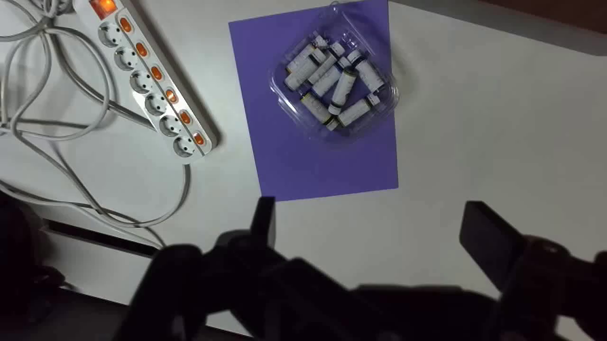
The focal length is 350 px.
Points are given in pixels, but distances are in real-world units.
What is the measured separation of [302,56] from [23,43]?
492 millimetres

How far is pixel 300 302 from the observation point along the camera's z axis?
0.273 feet

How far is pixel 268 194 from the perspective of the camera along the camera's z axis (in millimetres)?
674

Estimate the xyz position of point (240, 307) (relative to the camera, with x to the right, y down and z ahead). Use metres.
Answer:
(-0.022, 0.045, 0.115)

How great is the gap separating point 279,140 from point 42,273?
1.987 feet

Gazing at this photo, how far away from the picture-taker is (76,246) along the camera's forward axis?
0.74 meters

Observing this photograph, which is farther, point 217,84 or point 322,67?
point 217,84

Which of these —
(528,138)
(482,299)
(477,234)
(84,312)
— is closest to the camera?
(482,299)

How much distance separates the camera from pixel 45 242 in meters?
0.74

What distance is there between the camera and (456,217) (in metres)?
0.67

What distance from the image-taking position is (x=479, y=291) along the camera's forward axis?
2.365 feet

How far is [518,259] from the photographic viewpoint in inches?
4.09

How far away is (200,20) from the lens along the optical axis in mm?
575

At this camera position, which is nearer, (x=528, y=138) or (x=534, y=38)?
(x=534, y=38)

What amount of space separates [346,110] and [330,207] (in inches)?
7.77

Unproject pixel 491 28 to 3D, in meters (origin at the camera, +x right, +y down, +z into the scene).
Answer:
(0.294, -0.228, 0.550)

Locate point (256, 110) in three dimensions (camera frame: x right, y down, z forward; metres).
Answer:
(-0.087, -0.111, 0.619)

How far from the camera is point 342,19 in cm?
55.8

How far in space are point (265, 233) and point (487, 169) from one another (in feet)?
2.00

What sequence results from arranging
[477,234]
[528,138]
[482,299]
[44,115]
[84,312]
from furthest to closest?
1. [84,312]
2. [44,115]
3. [528,138]
4. [477,234]
5. [482,299]

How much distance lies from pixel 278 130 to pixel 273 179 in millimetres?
96

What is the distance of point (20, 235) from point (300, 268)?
846 millimetres
